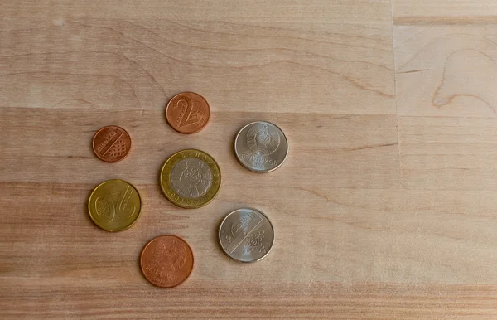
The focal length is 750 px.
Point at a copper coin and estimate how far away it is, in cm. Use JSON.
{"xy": [166, 261], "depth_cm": 28.1}
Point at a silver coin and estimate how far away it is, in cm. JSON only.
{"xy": [246, 235], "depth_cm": 28.4}
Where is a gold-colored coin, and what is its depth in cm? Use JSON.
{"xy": [190, 178], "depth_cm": 28.7}
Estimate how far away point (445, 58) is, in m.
0.307
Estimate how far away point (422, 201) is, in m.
0.292
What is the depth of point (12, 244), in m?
0.282
